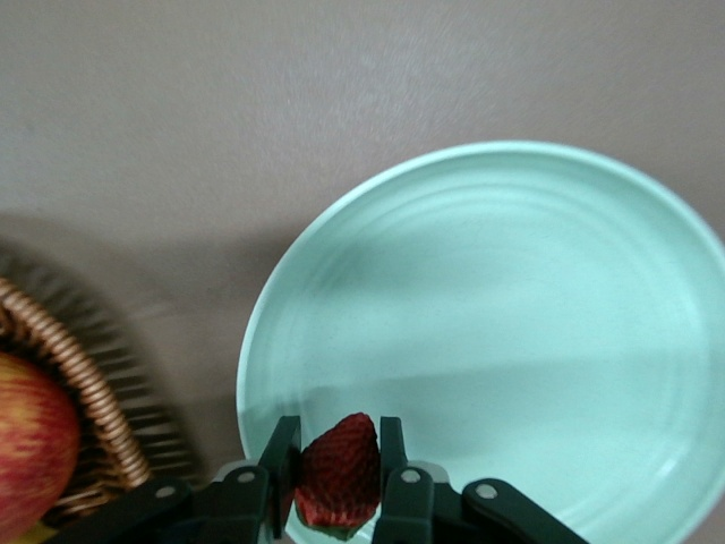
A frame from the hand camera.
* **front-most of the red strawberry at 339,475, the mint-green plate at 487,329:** red strawberry
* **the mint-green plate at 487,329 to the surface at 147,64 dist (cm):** 17.0
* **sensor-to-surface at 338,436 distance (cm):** 14.7
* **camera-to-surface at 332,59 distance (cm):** 16.5
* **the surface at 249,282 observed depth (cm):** 18.4
